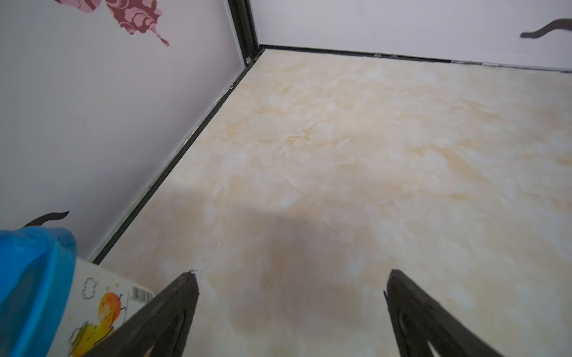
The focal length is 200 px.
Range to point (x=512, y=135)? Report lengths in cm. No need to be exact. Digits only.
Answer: 22
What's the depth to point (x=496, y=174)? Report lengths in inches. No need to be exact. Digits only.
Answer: 8
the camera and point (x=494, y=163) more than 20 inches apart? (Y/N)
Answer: N
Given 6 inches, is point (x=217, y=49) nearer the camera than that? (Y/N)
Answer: N
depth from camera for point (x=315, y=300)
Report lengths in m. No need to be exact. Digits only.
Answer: 0.16
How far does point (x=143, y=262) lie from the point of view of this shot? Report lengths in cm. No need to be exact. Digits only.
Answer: 19
